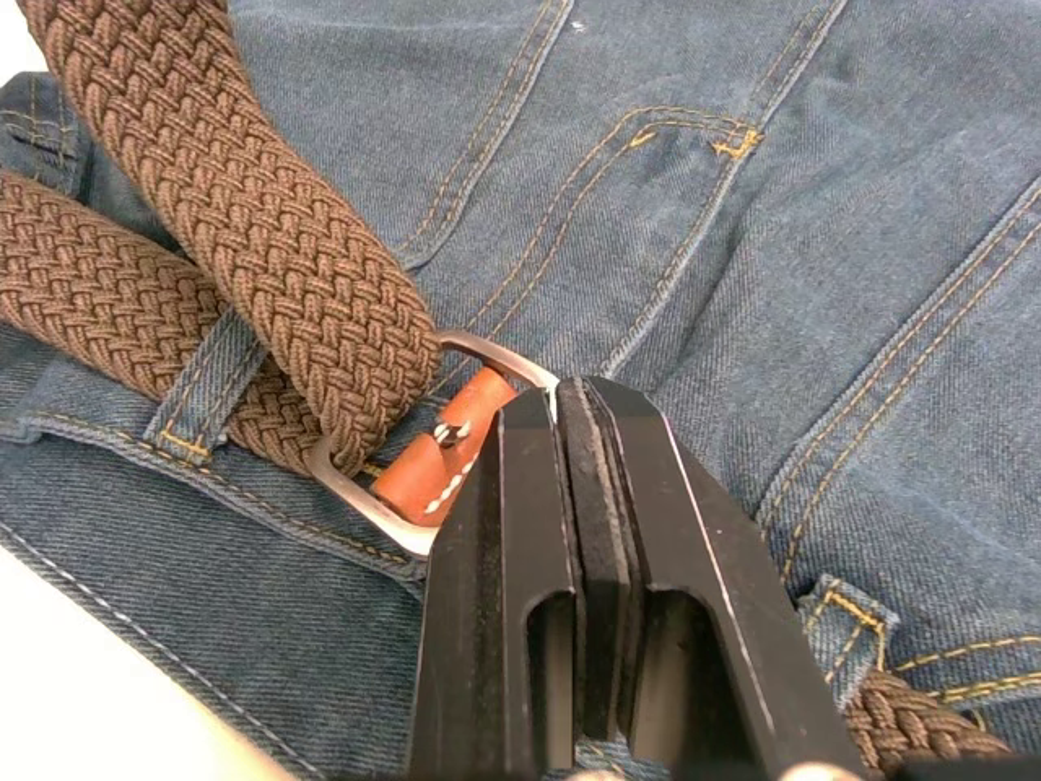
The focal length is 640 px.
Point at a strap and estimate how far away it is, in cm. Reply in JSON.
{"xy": [153, 77], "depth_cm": 10.6}
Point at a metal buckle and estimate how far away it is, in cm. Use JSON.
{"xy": [413, 537], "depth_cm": 10.3}
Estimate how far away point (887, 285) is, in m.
0.173
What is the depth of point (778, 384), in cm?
15.0
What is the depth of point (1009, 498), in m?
0.135
